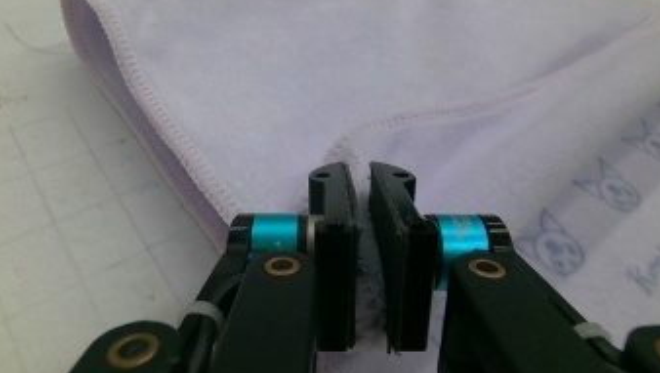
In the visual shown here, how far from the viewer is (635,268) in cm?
16.4

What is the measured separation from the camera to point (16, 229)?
0.414 ft

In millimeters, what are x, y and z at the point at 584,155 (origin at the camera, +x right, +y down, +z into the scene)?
(106, -13, 179)

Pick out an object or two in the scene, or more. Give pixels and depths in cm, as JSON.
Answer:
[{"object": "stitched towel", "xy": [313, 63], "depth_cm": 20.0}]

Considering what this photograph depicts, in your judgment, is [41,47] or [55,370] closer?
[55,370]

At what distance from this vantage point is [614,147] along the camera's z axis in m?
0.211

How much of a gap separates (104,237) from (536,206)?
15.4 cm

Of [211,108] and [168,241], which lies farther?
[211,108]

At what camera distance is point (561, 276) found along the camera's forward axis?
15.5 cm

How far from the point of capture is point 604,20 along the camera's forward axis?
30.1 cm

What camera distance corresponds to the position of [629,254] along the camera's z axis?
169mm

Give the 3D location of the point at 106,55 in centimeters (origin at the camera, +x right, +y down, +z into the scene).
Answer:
(-8.8, -5.1, 16.2)

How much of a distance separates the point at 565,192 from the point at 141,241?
6.65 inches

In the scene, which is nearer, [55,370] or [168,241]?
[55,370]

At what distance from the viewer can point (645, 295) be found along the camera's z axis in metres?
0.157

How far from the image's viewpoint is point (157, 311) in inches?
4.71

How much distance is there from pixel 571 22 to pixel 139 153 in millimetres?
288

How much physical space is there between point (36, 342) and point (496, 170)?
155mm
